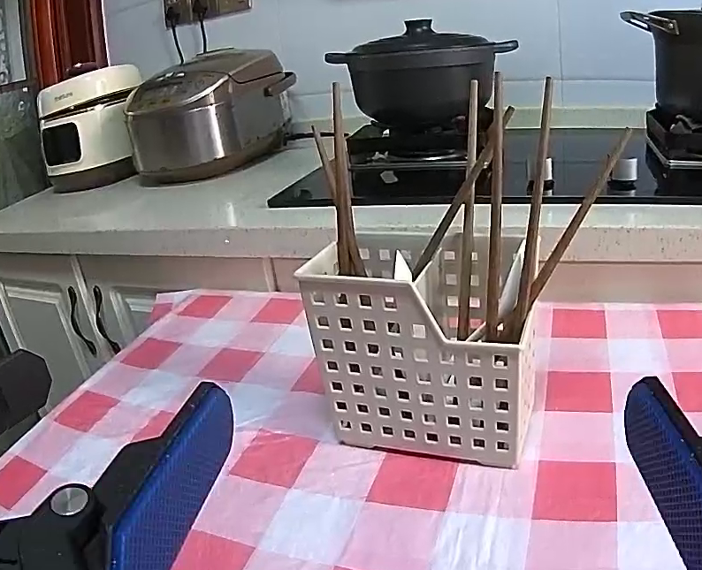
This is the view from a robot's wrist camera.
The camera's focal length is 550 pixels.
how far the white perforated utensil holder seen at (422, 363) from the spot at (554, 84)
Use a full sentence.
Measured in 3D, the distance from the white perforated utensil holder seen at (422, 363) to the spot at (554, 84) is 86.5 centimetres.
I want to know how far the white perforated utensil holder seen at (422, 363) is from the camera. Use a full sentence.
The range from the camera to the white perforated utensil holder seen at (422, 363) is 34.7 centimetres.
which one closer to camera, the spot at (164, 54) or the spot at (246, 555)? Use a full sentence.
Of the spot at (164, 54) and the spot at (246, 555), the one in front from the camera's view is the spot at (246, 555).
